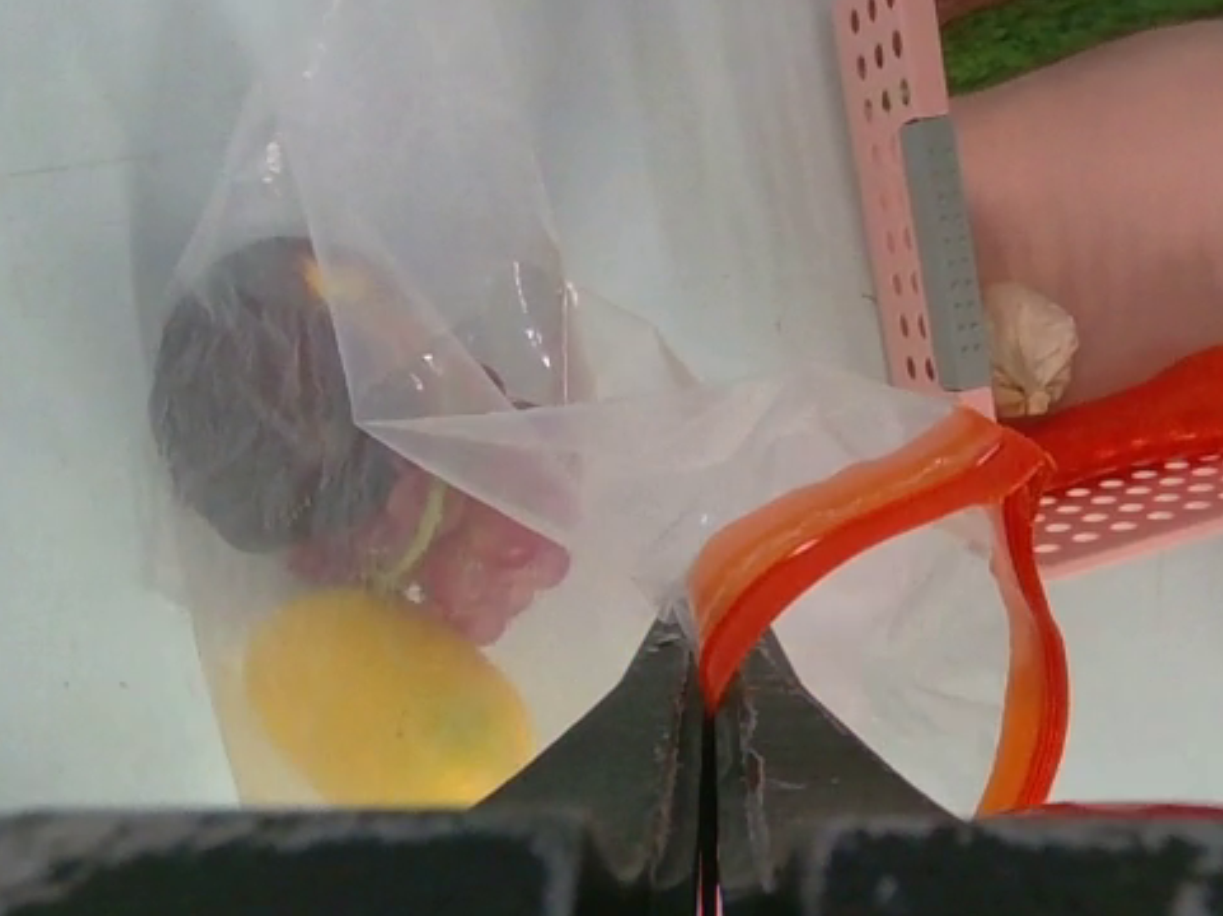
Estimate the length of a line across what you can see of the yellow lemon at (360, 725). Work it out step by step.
Physical size ~ 6.7 cm
Edge pixels: (305, 781), (454, 631)
Size in the image = sqrt((454 - 305)**2 + (781 - 631)**2) = 211 px
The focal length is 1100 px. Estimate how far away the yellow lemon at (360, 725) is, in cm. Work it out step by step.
Depth = focal length * physical size / size in the image = 1100 * 6.7 / 211 = 34.9 cm
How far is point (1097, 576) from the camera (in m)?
0.445
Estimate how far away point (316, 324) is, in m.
0.343
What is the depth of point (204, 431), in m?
0.337
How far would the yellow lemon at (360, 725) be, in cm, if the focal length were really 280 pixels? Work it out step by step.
Depth = focal length * physical size / size in the image = 280 * 6.7 / 211 = 8.9 cm
